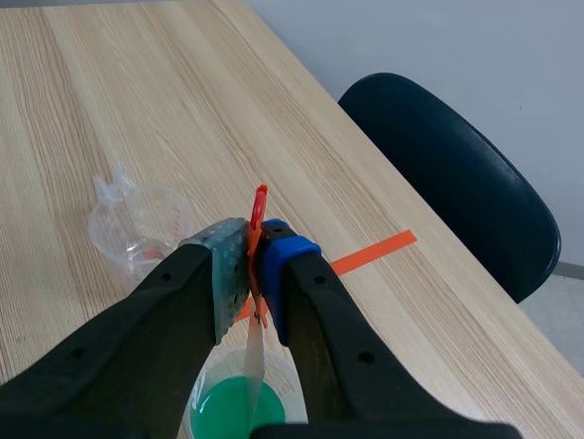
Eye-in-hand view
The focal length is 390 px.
Q1. Depth of the surface at (272, 387) from the viewer, in centimetres? Round it. Don't use digits.
A1. thirty-seven centimetres

Q2. Compared with the surface at (476, 4), is the surface at (275, 343) farther from the camera? (Y/N)
A2. N

Q3. Order the surface at (477, 61) and the surface at (227, 210) by distance to the camera: which is closest?
A3. the surface at (227, 210)

Q4. Estimate the distance between the camera and the surface at (232, 5). (in centimetres) Round it. Don't use digits.
A4. eighty-one centimetres

Q5. how far apart the surface at (476, 4) and the surface at (477, 61)
(in centimetres) Round it. Don't use digits.
A5. thirteen centimetres

Q6. Distance of the surface at (439, 44) from camera < 40 centimetres? (Y/N)
A6. N

